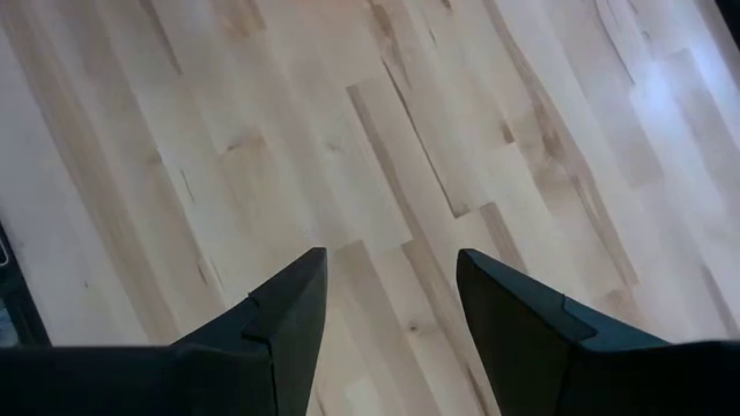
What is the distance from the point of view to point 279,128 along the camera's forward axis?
345 mm

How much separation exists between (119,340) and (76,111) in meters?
0.20

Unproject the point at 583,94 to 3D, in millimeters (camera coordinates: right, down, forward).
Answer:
(217, -114, 376)

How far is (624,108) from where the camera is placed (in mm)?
378

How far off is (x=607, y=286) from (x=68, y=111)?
52.5 cm

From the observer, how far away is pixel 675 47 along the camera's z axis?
388 millimetres

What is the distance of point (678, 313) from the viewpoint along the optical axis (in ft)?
1.21

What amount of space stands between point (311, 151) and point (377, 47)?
0.392 feet

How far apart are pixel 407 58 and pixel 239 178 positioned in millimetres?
195

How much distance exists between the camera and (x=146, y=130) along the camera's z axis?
0.33m

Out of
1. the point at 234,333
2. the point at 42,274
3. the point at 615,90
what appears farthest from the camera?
the point at 615,90

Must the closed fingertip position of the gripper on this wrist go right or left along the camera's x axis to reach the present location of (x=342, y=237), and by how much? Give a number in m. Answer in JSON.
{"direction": "left", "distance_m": 0.033}

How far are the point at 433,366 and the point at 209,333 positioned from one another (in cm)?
31.9

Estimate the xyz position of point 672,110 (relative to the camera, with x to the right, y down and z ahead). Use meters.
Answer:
(0.313, -0.099, 0.383)

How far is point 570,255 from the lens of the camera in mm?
362

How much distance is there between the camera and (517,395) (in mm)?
76

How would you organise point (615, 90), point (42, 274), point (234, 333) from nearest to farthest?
point (234, 333) → point (42, 274) → point (615, 90)

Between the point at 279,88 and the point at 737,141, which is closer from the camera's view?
the point at 279,88

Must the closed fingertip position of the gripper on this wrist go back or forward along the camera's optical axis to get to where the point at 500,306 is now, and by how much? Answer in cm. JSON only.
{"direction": "back", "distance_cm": 2.8}

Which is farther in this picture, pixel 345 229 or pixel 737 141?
pixel 737 141

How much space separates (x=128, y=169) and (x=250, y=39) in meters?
0.16

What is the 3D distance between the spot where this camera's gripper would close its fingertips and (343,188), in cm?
24.3

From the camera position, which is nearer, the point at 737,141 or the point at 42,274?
the point at 42,274

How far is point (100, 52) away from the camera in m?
0.34

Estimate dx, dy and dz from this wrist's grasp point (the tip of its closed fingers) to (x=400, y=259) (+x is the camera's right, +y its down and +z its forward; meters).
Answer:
(0.019, 0.030, 0.238)

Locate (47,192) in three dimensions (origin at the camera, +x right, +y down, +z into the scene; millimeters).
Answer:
(-277, -13, 323)

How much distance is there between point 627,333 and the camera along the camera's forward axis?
61 mm
